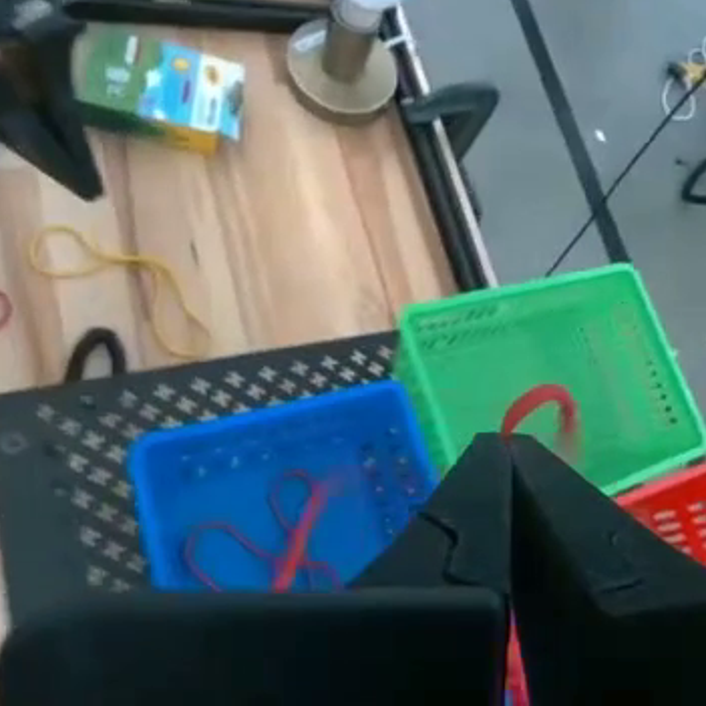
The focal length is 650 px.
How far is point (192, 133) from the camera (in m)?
0.483
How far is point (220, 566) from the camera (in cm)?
28.1
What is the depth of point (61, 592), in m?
0.258
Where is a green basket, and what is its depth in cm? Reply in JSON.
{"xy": [568, 375], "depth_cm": 40.0}
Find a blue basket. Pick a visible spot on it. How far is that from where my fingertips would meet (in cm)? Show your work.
Where the fingertips would meet: pixel (514, 459), depth ≈ 10.9 cm
Blue basket: pixel (286, 493), depth ≈ 30.2 cm
Ahead = object depth − fingertip depth = 30.2 − 10.9 = 19.3 cm
Right of the fingertips ≈ -8.7 cm
Down from the fingertips ≈ 4.9 cm
Straight-line distance = √(ahead² + right² + down²) = √(19.3² + (-8.7)² + 4.9²) = 21.7 cm
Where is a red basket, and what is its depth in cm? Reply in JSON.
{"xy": [696, 536], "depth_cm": 35.6}
